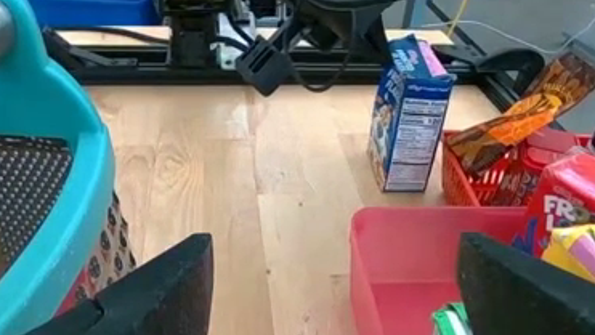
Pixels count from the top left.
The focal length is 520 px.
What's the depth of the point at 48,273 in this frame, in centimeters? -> 13.6
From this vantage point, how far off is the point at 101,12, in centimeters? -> 201.8
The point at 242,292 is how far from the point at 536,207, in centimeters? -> 20.7
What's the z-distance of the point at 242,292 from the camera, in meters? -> 0.376
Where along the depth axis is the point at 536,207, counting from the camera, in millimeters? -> 332
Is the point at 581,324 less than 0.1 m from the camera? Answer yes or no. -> yes
